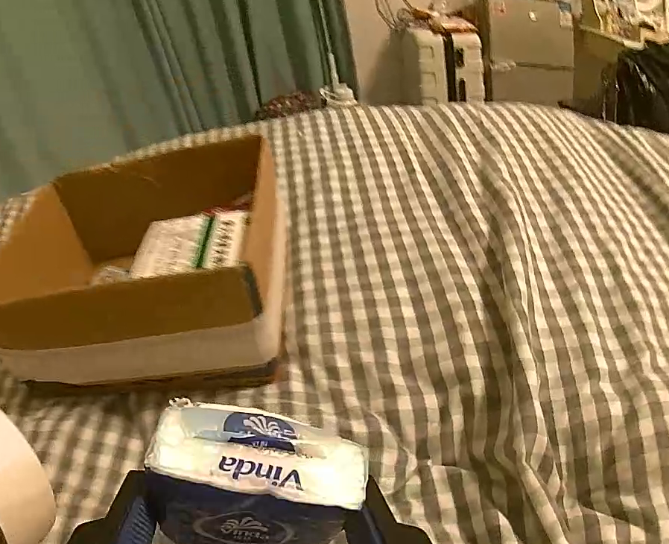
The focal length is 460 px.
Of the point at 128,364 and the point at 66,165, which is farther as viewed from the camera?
the point at 66,165

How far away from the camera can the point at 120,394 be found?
1.045ft

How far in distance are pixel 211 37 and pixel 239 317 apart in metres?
2.155

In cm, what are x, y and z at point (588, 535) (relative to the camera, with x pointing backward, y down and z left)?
(-19.0, 12.8, -14.5)

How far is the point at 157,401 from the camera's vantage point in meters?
0.307

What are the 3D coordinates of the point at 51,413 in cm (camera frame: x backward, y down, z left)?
(-28.7, 10.2, 21.3)

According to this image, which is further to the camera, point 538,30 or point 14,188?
point 538,30

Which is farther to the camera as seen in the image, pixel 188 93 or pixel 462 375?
pixel 188 93

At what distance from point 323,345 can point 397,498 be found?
12.7 cm

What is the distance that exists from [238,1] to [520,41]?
4.195 ft

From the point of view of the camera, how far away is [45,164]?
42.24 inches

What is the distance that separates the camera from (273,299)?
1.006 feet

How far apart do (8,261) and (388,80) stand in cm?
209.2

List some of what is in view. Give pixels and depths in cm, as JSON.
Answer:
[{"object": "Vinda tissue pack", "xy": [255, 484], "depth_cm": 9.0}]

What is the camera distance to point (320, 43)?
2068 millimetres

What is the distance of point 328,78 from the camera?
2156mm

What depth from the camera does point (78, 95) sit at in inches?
49.75

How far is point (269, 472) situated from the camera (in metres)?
0.093
